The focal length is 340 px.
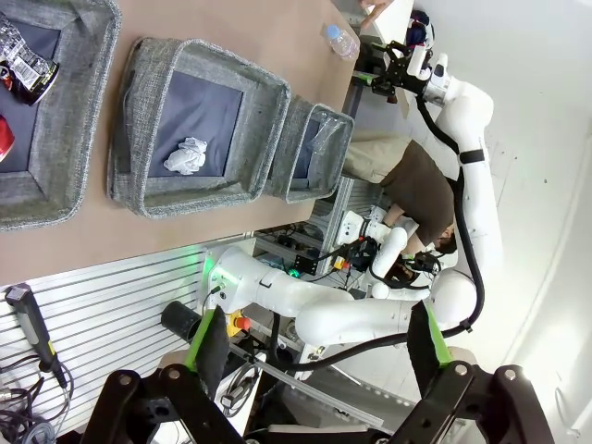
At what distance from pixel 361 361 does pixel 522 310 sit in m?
1.874

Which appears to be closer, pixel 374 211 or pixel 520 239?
pixel 374 211

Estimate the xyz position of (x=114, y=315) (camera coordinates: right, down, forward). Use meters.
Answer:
(-0.406, 0.195, 0.642)

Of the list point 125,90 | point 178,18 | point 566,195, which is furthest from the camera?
point 566,195

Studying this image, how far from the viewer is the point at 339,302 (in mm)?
819

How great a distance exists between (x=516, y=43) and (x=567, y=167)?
4.124 ft

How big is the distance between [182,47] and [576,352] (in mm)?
3614

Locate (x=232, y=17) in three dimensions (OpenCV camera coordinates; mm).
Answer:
(-107, -340, 463)

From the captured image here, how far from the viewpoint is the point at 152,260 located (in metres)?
0.709

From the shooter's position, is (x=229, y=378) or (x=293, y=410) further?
(x=293, y=410)

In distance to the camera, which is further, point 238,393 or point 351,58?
point 238,393

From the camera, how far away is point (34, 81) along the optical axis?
21.4 cm

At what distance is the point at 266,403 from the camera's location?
2.699 metres

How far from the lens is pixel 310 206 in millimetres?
1039

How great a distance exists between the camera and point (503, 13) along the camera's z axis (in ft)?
6.591

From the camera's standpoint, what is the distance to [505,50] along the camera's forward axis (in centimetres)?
234.5

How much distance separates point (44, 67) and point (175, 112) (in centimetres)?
23.2

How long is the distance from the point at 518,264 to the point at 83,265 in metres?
3.427

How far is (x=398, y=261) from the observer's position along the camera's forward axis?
194.6cm

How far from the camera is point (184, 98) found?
1.467 ft

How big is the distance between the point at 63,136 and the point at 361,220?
182.2 centimetres

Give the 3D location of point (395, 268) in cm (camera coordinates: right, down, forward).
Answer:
(57.7, 24.9, 194.3)

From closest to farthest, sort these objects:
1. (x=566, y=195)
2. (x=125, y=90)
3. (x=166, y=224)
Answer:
(x=125, y=90), (x=166, y=224), (x=566, y=195)
